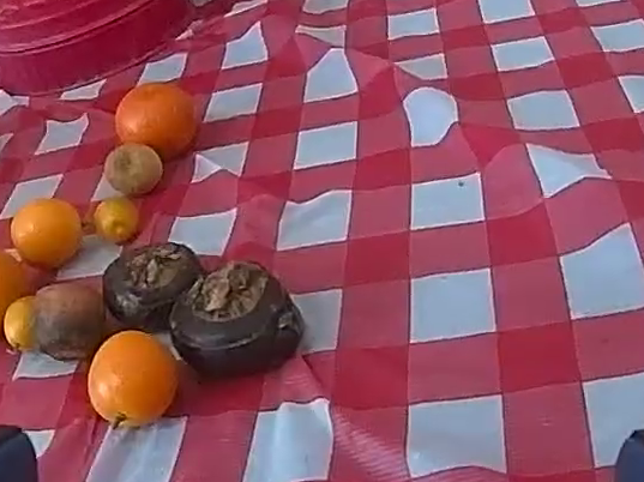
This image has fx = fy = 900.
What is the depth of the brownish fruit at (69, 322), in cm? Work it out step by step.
True size ≈ 2.9 cm
Opposite edges: (69, 282), (69, 359)
Size in pixels = 359 - 282 = 77 px
Depth = focal length × true size / size in pixels = 900 × 2.9 / 77 = 33.9 cm
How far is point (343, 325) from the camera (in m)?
0.312
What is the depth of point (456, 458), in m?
0.251
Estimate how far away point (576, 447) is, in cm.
24.3
